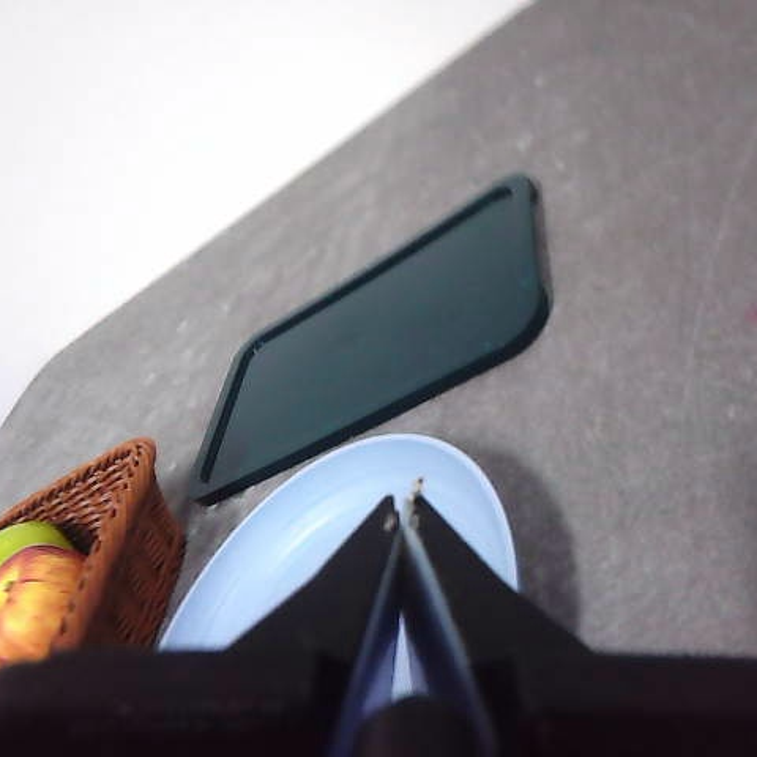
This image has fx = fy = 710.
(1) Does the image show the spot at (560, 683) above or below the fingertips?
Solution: Below.
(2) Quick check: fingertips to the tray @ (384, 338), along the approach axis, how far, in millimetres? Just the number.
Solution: 300
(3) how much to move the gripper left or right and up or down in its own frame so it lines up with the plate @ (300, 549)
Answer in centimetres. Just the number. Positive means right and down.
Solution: [-4.9, 12.6]
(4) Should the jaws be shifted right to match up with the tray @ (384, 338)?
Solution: No.
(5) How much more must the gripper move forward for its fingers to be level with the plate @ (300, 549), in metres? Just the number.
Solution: 0.179
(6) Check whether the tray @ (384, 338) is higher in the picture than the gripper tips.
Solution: Yes.
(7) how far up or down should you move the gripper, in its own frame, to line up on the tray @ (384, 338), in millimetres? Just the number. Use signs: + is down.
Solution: 60
